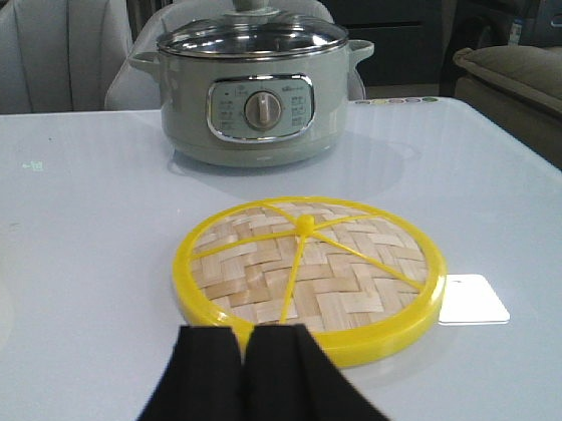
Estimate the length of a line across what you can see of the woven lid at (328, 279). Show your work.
Physical size ≈ 21.2 cm
Endpoints: (178, 248), (439, 303)
Size in the image = √((439 - 178)² + (303 - 248)²) = 267 px
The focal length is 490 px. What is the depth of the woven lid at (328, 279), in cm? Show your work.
Depth = focal length · physical size / size in the image = 490 · 21.2 / 267 = 38.9 cm
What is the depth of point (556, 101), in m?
1.20
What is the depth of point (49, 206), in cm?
55.3
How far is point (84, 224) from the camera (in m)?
0.52
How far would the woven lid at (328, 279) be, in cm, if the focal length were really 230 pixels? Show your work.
Depth = focal length · physical size / size in the image = 230 · 21.2 / 267 = 18.3 cm
